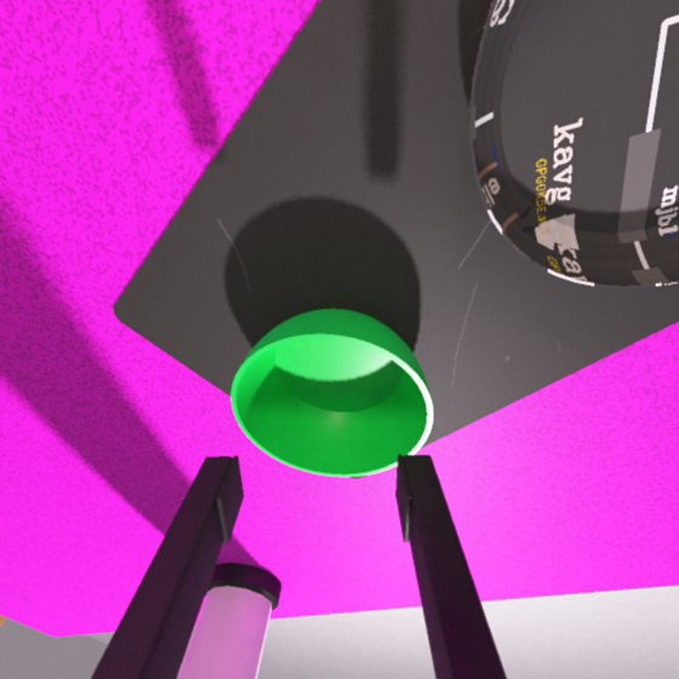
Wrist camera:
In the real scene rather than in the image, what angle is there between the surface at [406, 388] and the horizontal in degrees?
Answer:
64 deg
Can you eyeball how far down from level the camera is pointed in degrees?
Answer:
54 deg
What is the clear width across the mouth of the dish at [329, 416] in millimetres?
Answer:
99 mm
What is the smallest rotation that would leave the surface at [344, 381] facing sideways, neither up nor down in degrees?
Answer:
90 deg
